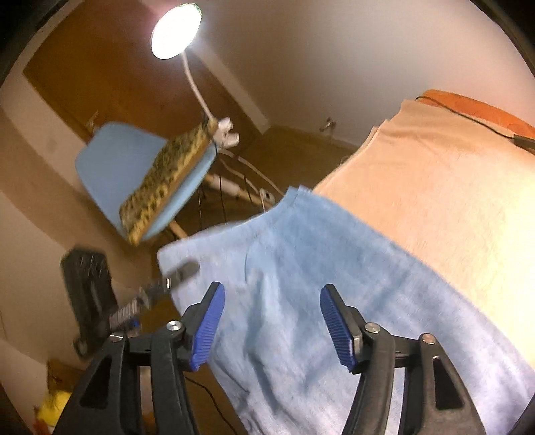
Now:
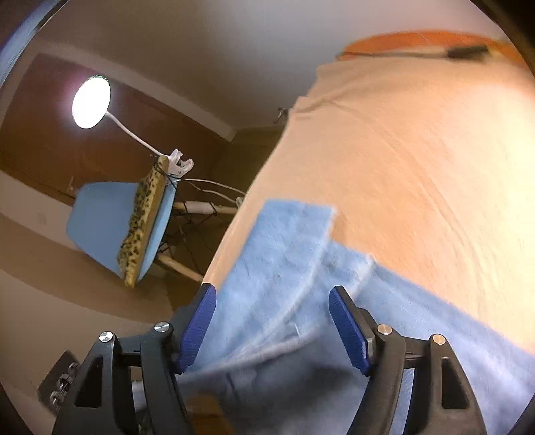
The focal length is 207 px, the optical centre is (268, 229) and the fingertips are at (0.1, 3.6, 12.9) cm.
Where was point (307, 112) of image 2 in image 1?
[391, 137]
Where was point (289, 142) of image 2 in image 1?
[369, 157]
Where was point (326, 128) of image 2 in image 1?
[410, 158]
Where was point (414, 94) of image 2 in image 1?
[487, 161]
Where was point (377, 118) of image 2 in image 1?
[456, 168]
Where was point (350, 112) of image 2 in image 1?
[432, 152]
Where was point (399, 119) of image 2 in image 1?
[474, 177]
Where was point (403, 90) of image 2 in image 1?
[479, 154]
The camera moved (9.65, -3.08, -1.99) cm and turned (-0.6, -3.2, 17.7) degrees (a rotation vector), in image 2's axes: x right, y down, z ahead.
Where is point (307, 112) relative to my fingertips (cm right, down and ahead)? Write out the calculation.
In image 1: (391, 137)
Lens distortion: too large to triangulate
Estimated depth ≈ 27.2 cm
Right of the camera ≈ 6.0 cm
Down from the camera ≈ -17.7 cm
Offset = (right, down, depth) - fingertips = (6.0, -17.7, 27.2) - (0.1, 3.6, 12.9) = (5.9, -21.3, 14.3) cm
Would closing now pinch that exact spot? no
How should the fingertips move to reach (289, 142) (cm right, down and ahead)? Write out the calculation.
In image 1: (369, 157)
Lens distortion: too large to triangulate
Estimated depth ≈ 28.4 cm
Right of the camera ≈ 3.2 cm
Down from the camera ≈ -12.8 cm
Offset = (right, down, depth) - fingertips = (3.2, -12.8, 28.4) - (0.1, 3.6, 12.9) = (3.1, -16.4, 15.5) cm
Would closing now pinch that exact spot? no
